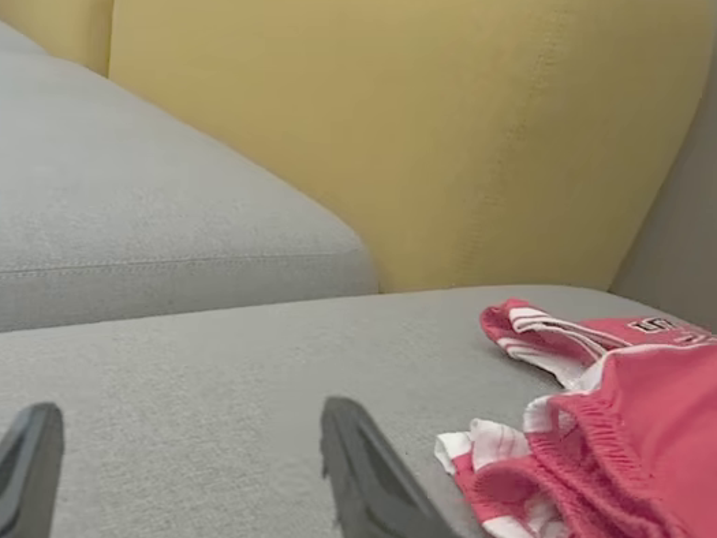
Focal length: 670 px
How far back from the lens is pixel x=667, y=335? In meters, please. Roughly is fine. 0.53m
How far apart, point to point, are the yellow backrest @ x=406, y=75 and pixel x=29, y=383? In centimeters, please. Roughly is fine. 62cm
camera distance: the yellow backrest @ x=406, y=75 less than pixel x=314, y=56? yes
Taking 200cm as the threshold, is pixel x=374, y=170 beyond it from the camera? no
